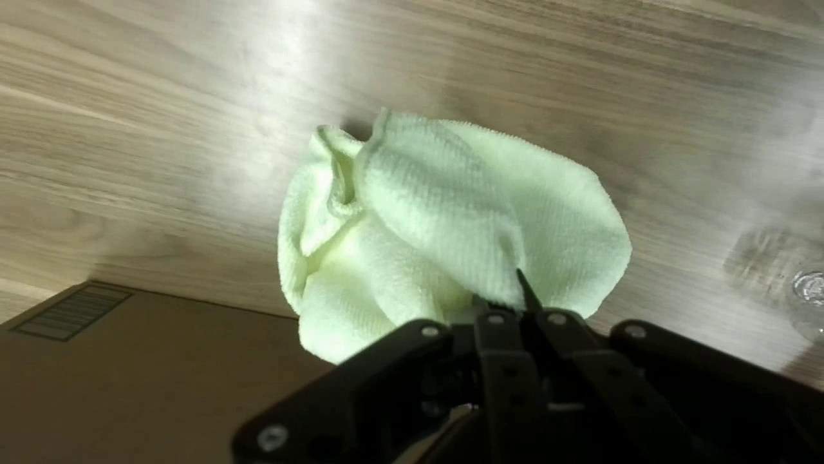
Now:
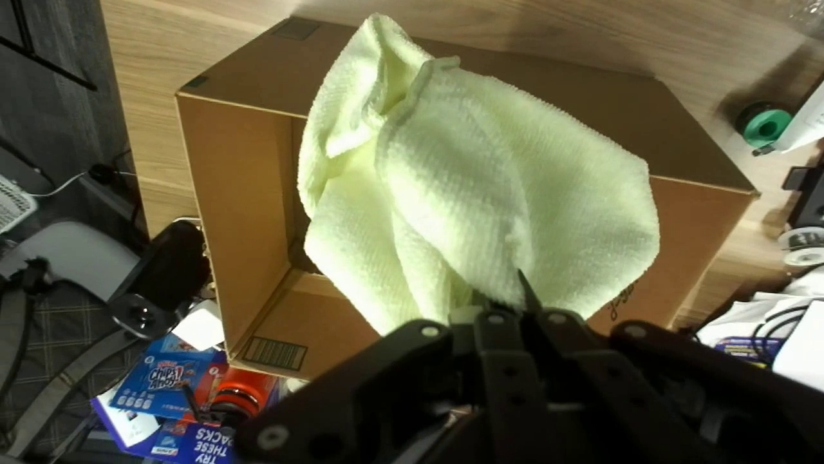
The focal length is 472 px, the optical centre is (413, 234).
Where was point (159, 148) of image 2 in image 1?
out of view
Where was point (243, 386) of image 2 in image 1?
out of view
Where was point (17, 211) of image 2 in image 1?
out of view
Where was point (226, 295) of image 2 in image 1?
out of view
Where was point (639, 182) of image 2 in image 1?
moved
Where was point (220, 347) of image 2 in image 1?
out of view
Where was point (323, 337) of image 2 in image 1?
out of view
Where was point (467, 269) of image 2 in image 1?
moved
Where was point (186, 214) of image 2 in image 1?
out of view
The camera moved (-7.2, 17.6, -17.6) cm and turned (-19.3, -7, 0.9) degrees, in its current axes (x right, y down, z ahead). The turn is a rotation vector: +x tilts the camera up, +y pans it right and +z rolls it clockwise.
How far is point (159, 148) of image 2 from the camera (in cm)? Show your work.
Match in image 1: out of view, so can't triangulate
Estimated depth ≈ 73.2 cm
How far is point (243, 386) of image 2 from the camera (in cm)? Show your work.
Match in image 1: out of view, so can't triangulate
Estimated depth ≈ 70.8 cm
